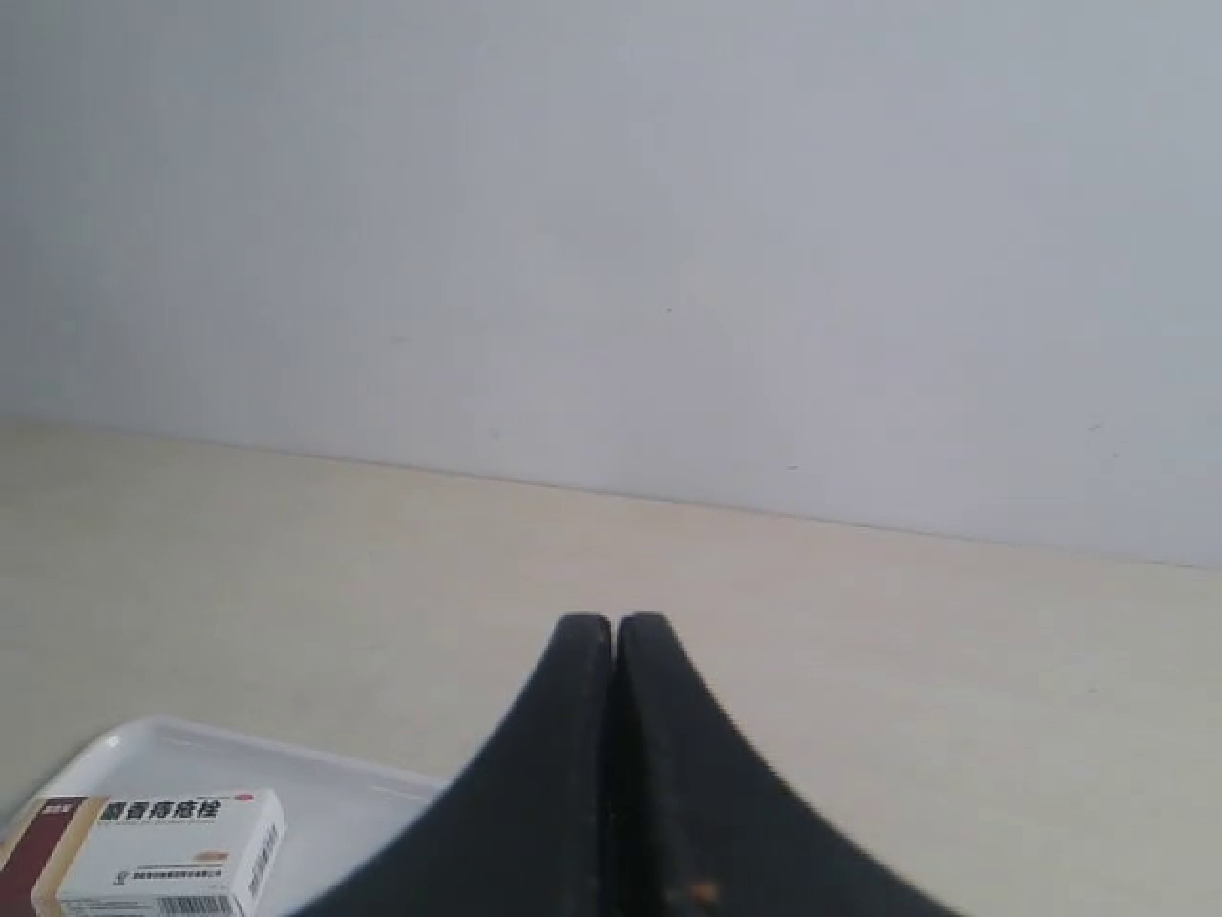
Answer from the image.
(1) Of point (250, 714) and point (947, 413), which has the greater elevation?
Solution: point (947, 413)
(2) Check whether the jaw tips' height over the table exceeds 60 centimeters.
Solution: no
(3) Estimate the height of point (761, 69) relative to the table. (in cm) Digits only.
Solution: 32.4
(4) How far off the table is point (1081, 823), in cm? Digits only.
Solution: 0.0
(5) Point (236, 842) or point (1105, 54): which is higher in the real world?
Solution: point (1105, 54)
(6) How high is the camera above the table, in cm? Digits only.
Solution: 40.9
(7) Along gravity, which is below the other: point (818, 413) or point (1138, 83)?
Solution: point (818, 413)
